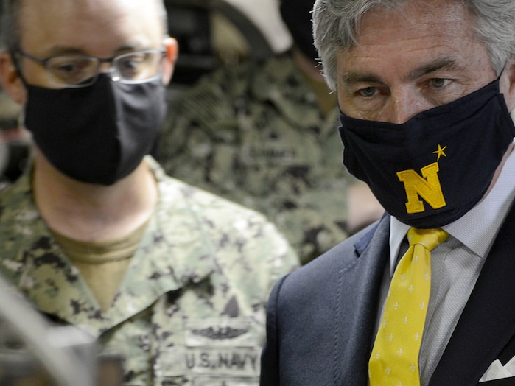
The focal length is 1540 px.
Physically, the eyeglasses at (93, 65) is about 15 cm in length.
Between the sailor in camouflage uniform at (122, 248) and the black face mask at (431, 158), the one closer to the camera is the black face mask.
